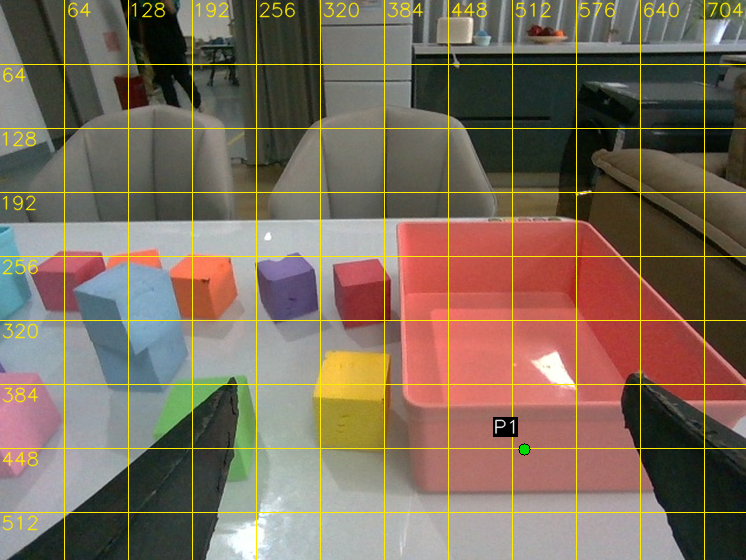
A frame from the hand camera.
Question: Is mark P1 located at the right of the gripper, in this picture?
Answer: yes

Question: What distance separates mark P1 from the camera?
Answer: 33.6 cm

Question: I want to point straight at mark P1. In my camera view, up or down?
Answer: down

